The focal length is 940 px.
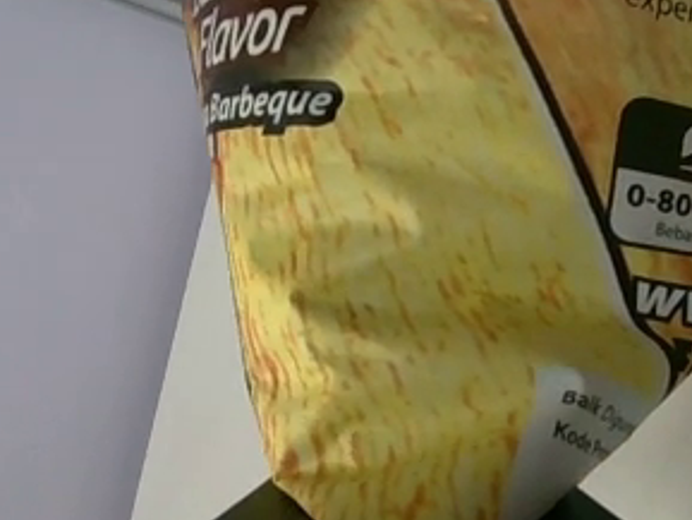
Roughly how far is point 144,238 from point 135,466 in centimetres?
20.8

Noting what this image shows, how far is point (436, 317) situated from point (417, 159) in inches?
0.64

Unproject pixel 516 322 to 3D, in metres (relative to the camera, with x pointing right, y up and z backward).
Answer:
(0.017, -0.006, -0.093)

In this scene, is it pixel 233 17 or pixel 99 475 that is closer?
pixel 233 17

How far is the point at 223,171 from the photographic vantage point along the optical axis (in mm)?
111

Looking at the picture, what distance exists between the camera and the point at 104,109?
0.88 m

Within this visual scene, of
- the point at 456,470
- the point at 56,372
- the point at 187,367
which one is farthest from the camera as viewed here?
the point at 56,372

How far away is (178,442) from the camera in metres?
0.72

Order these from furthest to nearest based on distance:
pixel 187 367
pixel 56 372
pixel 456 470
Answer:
pixel 56 372, pixel 187 367, pixel 456 470

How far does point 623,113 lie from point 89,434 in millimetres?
818

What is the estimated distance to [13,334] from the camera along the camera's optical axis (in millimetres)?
836

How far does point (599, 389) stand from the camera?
0.308ft

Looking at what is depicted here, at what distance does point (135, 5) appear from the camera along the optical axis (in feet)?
2.93

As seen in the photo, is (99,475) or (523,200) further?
(99,475)

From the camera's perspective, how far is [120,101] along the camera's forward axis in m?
0.89

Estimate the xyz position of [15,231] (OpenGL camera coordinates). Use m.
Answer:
(-0.285, 0.024, -0.843)

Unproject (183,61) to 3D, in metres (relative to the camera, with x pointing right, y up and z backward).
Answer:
(-0.152, 0.187, -0.911)

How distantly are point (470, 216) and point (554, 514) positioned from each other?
0.104 ft

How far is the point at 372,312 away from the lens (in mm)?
96

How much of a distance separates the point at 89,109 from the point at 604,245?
83.1 cm

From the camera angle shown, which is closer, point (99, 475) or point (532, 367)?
point (532, 367)

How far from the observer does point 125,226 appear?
2.884ft
